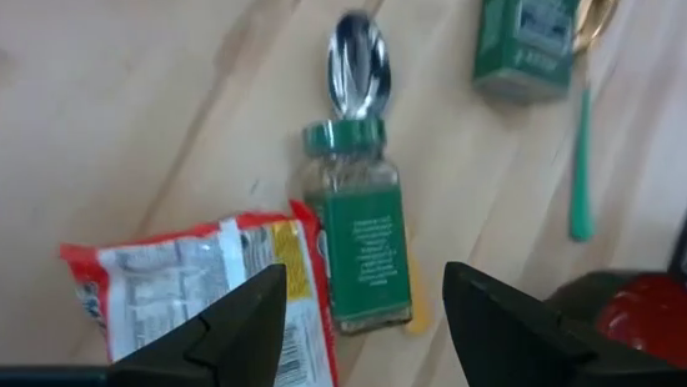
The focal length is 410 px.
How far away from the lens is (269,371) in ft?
0.276

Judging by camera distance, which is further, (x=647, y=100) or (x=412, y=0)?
(x=647, y=100)

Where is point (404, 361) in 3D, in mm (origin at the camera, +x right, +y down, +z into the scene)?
(38, 105, 250)

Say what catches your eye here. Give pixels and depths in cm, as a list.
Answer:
- spice jar [355,235]: 19.4 cm
- red-and-white snack pouch [196,297]: 17.2 cm

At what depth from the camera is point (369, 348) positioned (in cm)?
24.1

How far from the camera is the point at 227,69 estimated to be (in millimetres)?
217

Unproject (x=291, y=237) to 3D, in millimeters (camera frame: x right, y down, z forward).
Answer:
(-25, 22, 195)

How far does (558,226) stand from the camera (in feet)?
0.979

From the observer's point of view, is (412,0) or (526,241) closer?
(412,0)

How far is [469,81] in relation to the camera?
0.894 feet

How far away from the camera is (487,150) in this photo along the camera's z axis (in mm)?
277

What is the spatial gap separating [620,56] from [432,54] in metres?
0.173

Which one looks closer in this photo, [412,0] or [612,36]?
[412,0]

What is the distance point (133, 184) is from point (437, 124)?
0.597 ft

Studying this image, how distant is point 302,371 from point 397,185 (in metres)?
0.102

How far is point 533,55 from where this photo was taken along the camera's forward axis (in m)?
0.252

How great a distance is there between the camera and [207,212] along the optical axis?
211mm

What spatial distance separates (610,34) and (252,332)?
0.366 metres
